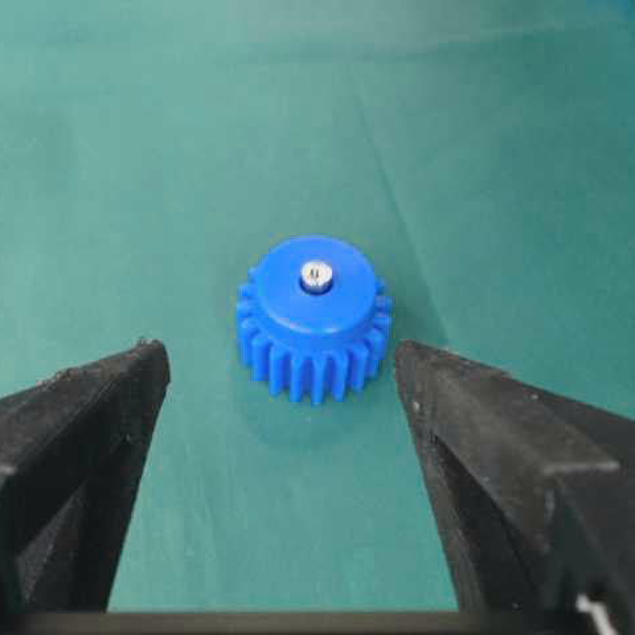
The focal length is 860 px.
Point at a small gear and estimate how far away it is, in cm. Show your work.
Location: (314, 310)
Edge pixels: (314, 236), (314, 402)
Size in pixels = 402 - 236 = 166 px
Real size ≈ 6.9 cm
Distance from the camera = focal length * real size / size in pixels = 860 * 6.9 / 166 = 35.7 cm
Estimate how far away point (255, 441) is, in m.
0.350
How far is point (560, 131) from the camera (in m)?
0.452
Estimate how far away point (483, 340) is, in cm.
37.9
